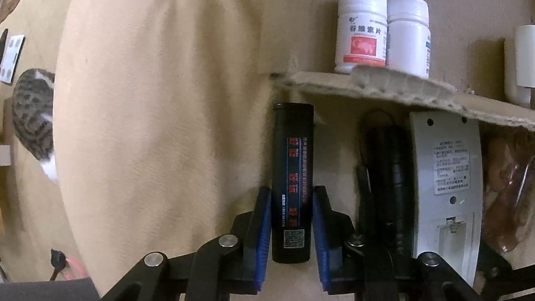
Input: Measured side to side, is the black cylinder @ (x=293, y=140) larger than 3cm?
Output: No
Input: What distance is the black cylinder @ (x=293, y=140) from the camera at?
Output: 11.3cm
